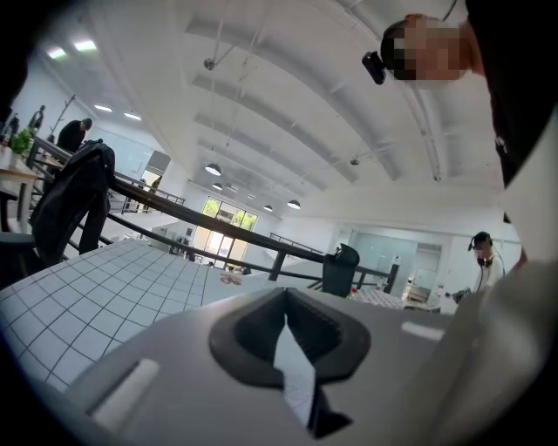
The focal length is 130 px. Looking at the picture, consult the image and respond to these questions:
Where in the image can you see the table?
(95, 288)

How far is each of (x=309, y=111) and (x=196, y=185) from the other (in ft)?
17.724

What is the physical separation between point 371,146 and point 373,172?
1128mm

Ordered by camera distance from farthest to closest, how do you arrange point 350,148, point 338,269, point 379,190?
point 379,190
point 350,148
point 338,269

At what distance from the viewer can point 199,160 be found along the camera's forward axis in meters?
4.937

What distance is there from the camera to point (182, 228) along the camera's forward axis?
16.969 ft

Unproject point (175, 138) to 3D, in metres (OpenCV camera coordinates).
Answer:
(-3.310, -2.676, 3.020)

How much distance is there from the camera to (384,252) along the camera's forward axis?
409.8 centimetres

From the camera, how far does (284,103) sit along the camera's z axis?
90.72 inches

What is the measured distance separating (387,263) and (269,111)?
5995 millimetres

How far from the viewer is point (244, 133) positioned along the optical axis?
11.815ft

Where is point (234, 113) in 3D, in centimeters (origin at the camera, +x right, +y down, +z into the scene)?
(-128.7, -297.9, 283.9)

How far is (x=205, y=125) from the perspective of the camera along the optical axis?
10.469ft

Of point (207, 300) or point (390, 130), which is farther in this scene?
point (390, 130)

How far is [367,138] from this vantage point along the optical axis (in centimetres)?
223.8

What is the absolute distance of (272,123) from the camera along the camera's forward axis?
2.793m

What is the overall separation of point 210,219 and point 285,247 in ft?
1.879

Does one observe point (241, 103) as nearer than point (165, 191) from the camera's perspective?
Yes
